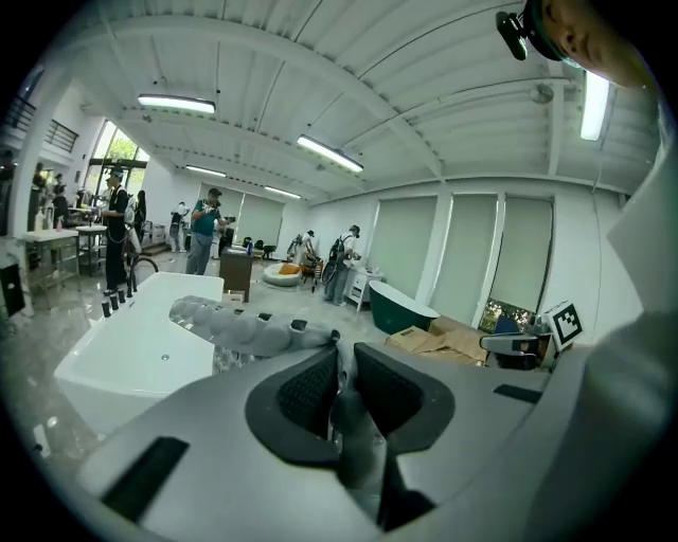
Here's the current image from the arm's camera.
Distance, point (380, 223) to point (390, 165), in feet? Digits only.
4.3
Between point (474, 224) and point (228, 210), how much farther out is the latter, in feet? Digits only.
6.8
Give the range difference of point (380, 223) relative to point (390, 165). Use feet. Digits only.
2.9
Point (280, 158) or point (335, 204): which one is nearer the camera?
point (280, 158)
Give me the range from the camera to point (256, 240). Use feet. Digits only.
15.9
